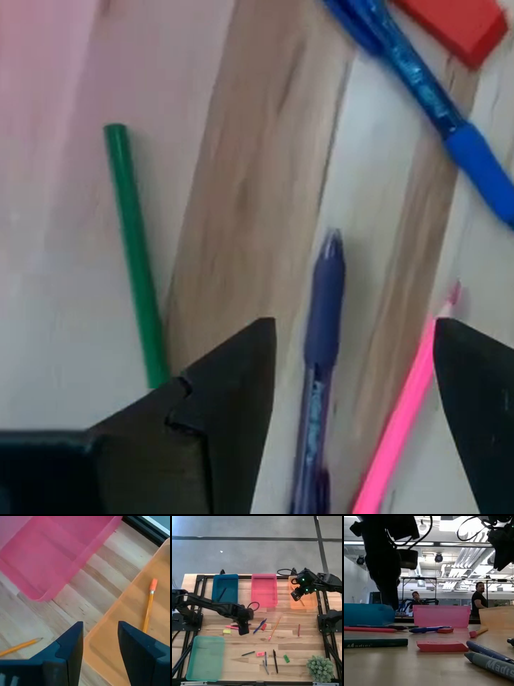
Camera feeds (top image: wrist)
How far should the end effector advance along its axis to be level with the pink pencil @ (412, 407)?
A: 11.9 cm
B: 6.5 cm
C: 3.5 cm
C: 3.5 cm
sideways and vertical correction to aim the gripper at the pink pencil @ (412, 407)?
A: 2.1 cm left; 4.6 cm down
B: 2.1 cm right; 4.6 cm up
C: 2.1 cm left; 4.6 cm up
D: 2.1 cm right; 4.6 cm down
D: 2.1 cm right; 4.6 cm down
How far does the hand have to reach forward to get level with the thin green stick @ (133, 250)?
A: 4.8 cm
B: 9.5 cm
A: 4.8 cm
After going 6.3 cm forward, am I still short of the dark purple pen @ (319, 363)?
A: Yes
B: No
B: No
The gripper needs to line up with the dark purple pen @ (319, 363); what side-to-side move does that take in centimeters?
1.1 cm left.
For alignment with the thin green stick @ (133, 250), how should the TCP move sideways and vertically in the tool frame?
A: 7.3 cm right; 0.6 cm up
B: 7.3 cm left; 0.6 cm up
B: 7.3 cm left; 0.6 cm up
